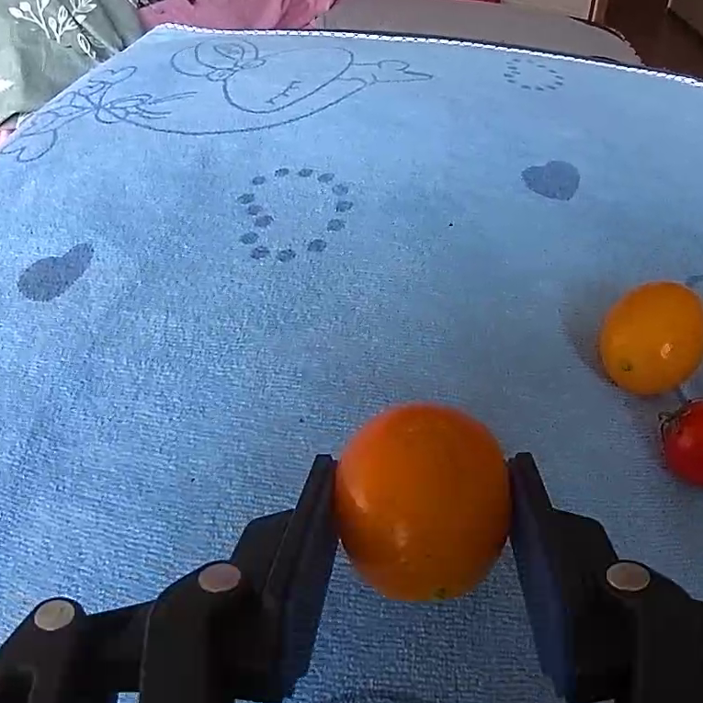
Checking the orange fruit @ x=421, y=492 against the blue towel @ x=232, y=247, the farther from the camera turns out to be the blue towel.
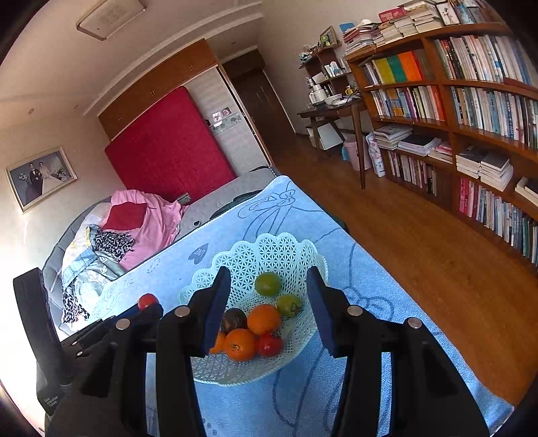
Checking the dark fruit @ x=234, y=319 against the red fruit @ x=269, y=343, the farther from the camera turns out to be the dark fruit.
